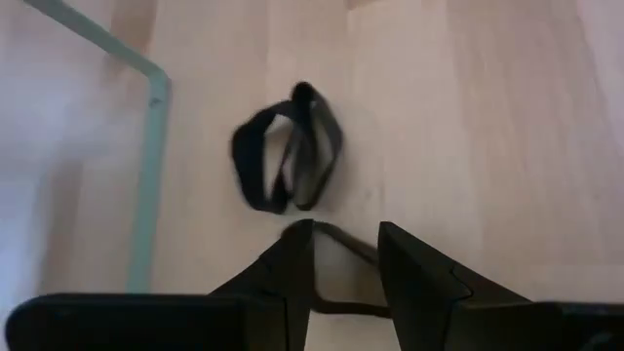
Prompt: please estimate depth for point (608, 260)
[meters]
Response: Somewhere near 0.102 meters.

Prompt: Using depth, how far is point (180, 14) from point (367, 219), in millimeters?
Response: Best guess: 183 millimeters.

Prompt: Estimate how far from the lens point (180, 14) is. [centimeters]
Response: I'd say 20.6 centimeters.

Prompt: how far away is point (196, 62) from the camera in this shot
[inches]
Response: Close to 7.5 inches.

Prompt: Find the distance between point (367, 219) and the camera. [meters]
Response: Roughly 0.134 meters from the viewpoint.

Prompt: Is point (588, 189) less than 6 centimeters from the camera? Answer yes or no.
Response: no

